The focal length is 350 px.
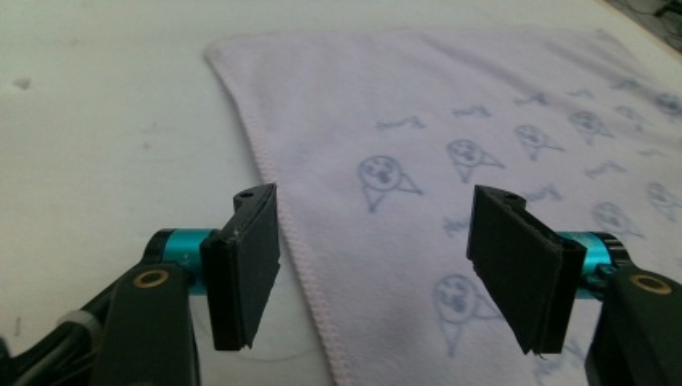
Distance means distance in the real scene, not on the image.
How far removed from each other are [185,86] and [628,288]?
0.17 meters

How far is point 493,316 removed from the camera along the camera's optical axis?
132 millimetres

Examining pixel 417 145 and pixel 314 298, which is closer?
pixel 314 298

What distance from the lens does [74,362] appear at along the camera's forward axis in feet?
0.18

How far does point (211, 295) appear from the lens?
0.221 ft

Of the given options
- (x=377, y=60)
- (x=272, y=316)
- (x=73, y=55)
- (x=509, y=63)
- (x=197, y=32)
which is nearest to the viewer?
(x=272, y=316)

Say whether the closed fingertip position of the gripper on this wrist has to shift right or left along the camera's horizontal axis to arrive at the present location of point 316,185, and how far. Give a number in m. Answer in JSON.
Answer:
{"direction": "left", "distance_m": 0.020}

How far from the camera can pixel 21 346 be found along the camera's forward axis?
0.09 meters

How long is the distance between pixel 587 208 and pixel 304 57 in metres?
0.17

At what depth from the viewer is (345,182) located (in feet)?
0.50

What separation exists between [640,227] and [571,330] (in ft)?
0.29

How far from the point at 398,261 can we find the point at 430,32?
188 mm

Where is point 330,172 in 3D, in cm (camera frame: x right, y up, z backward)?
(-0.5, 0.9, -15.4)

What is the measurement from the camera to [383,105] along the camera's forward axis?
19.0 centimetres

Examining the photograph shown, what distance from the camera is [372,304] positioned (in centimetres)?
12.3

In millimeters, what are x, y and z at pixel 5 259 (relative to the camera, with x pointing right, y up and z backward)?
(-101, -20, -104)

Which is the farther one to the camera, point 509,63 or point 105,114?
point 509,63

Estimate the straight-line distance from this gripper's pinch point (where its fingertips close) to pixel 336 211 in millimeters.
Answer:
31

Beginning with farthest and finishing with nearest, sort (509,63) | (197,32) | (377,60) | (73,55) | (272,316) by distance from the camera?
(509,63) > (377,60) > (197,32) > (73,55) > (272,316)

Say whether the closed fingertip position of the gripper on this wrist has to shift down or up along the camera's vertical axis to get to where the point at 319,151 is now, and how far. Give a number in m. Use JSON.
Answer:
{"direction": "up", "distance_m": 0.026}

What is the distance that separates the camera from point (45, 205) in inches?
4.58

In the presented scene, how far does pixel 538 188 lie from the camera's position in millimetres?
181

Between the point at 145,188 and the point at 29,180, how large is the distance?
3.7 cm

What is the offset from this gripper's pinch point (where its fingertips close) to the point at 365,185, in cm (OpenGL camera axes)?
(0.1, 1.1, -4.1)

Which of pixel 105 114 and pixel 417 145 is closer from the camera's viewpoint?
pixel 105 114

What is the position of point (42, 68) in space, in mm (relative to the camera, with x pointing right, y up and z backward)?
(-129, 54, -149)

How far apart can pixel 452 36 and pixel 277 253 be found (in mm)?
233
